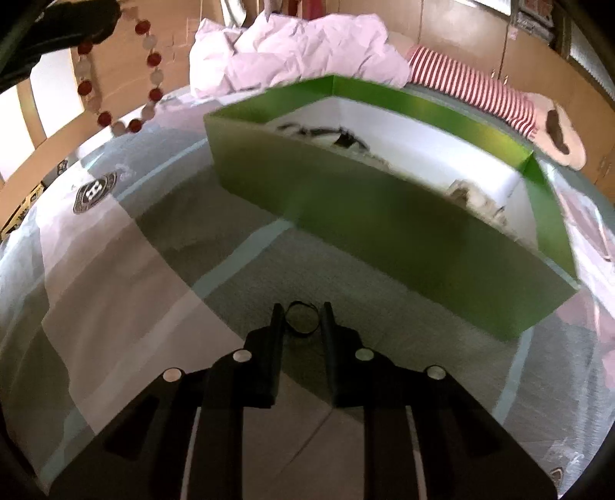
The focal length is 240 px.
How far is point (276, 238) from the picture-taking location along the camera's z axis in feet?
0.55

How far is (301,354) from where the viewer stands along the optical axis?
0.12 metres

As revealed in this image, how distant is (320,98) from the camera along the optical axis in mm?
257

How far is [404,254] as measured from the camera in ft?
0.41

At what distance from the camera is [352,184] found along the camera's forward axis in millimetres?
116

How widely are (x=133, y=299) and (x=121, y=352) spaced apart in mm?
40

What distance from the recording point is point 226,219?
7.10 inches

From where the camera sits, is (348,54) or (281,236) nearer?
(281,236)

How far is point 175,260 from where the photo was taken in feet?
0.51

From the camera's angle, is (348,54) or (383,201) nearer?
(383,201)

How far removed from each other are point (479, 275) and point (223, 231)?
172 mm

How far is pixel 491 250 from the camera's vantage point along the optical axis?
85 millimetres

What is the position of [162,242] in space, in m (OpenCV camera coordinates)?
(-0.113, -0.007, 0.166)

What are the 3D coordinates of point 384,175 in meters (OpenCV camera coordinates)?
(0.037, -0.034, 0.100)

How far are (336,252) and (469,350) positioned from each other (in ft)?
0.37

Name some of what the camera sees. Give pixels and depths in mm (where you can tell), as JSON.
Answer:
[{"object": "box", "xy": [345, 215], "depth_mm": 135}, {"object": "small dark ring", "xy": [302, 317]}]

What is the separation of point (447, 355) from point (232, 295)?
0.14 m

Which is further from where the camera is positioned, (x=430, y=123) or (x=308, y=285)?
(x=430, y=123)
